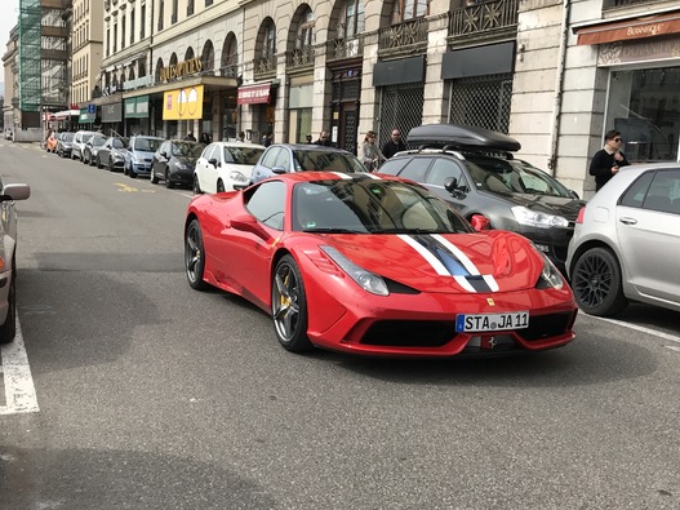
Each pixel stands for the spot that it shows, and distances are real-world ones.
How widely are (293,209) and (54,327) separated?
6.84ft

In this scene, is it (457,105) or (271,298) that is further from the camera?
(457,105)

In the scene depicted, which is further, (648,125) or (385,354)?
(648,125)

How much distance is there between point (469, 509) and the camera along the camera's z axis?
3074mm

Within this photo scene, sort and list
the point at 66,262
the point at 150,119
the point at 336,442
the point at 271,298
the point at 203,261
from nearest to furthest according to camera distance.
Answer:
the point at 336,442 → the point at 271,298 → the point at 203,261 → the point at 66,262 → the point at 150,119

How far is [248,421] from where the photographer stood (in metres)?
3.98

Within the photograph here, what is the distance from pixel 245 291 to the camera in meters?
6.23

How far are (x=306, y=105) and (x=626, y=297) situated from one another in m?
22.9

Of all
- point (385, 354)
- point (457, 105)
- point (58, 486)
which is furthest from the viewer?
point (457, 105)

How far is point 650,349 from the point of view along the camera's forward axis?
5863 millimetres

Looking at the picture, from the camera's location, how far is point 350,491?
3210mm

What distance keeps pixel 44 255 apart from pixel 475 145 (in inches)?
232

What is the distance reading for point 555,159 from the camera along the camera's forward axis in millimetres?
16444

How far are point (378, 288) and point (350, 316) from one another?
10.0 inches

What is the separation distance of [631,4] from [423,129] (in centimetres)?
640

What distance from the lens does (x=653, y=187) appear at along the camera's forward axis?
22.0 feet

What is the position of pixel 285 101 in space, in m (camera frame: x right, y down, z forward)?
(-2.20, -6.23, 30.08)

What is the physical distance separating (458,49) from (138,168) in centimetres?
1257

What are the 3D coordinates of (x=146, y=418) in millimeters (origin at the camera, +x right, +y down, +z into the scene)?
(-1038, 878, 3975)

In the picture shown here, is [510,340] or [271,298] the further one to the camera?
[271,298]

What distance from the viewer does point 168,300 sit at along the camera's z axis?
699 cm

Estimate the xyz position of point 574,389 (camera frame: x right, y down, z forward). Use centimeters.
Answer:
(149, 85, 472)

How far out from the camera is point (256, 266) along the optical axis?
5940 mm
